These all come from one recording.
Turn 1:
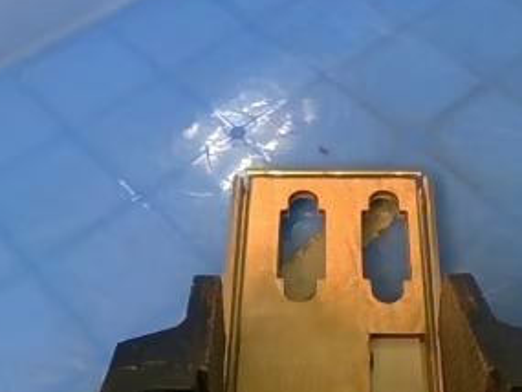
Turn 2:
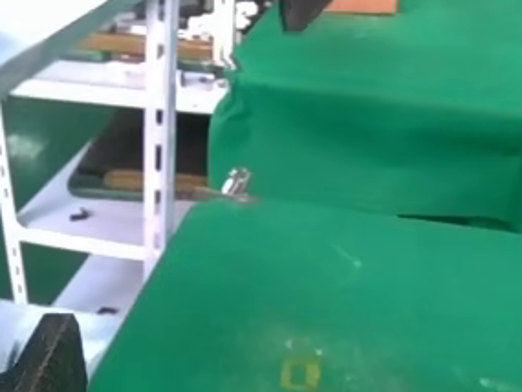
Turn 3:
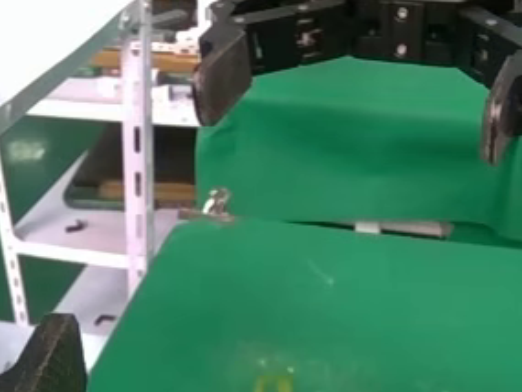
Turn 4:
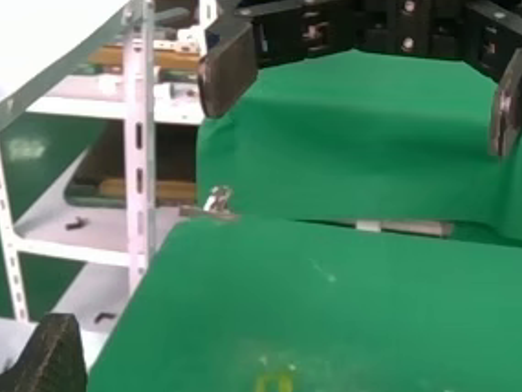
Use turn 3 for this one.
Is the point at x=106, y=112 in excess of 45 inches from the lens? yes
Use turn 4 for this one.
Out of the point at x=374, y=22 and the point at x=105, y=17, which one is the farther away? The farther one is the point at x=105, y=17.
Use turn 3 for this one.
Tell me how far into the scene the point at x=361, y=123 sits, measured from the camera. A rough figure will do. It's about 52 inches away.
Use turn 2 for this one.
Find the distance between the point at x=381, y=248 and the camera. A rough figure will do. It's about 32 inches away.
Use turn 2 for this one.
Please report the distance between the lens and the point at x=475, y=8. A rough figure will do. Maybe 69 inches.
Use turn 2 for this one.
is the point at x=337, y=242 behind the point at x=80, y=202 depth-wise no
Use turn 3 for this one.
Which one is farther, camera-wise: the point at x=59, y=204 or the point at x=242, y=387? That's the point at x=59, y=204.
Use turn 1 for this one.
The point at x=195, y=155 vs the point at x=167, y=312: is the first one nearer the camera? no
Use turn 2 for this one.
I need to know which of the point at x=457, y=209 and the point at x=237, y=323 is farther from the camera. That's the point at x=457, y=209.
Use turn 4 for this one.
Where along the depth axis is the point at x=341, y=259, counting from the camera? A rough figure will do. The depth is 33 inches.
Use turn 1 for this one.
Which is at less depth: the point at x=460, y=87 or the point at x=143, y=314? That's the point at x=143, y=314.
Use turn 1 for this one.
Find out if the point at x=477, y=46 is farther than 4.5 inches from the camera yes
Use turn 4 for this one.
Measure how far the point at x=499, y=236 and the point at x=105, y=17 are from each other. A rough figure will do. It comes to 36 inches.
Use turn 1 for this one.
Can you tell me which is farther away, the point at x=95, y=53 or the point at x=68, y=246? It's the point at x=95, y=53.
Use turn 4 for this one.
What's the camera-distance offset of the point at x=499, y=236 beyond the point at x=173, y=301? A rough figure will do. The point at x=499, y=236 is 24 inches farther back.
